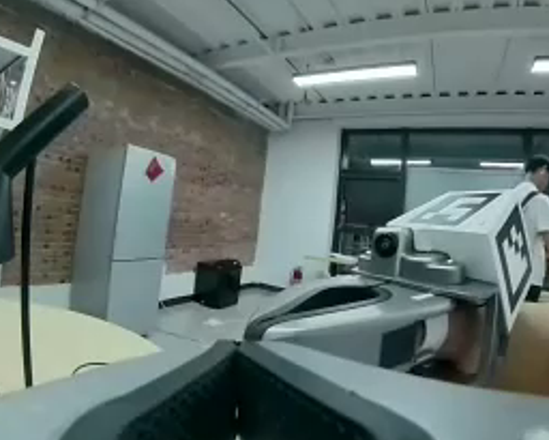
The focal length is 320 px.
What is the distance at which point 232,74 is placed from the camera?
3843mm

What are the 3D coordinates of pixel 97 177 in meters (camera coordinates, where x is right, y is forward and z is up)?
(-1.374, 2.262, 0.323)

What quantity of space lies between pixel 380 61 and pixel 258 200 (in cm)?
271.8

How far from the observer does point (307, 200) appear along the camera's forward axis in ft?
16.132

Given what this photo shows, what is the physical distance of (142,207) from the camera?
227.1 cm

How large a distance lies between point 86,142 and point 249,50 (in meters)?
1.855

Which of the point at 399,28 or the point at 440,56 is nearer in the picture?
the point at 399,28

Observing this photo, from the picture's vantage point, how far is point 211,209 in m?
3.999

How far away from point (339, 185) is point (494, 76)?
8.312ft

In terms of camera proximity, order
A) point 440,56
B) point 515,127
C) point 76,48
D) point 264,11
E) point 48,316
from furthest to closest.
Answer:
1. point 515,127
2. point 440,56
3. point 264,11
4. point 76,48
5. point 48,316

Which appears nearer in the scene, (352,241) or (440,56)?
(440,56)

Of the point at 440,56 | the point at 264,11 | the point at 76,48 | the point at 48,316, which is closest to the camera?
the point at 48,316

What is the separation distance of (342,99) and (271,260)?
2.660 m

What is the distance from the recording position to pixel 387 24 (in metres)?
2.406

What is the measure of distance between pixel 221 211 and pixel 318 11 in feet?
8.737

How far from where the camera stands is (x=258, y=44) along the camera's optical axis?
298.5 centimetres

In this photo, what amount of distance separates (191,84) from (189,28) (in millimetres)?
725

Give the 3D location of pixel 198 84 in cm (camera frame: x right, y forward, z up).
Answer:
(-82.6, 332.4, 150.9)

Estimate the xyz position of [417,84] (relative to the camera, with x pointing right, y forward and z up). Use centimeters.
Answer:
(177.9, 365.6, 161.1)

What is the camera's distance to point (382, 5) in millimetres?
2245

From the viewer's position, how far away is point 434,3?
2115 mm

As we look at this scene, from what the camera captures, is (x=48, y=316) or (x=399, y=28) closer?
(x=48, y=316)

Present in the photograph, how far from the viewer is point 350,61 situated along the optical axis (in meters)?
3.277
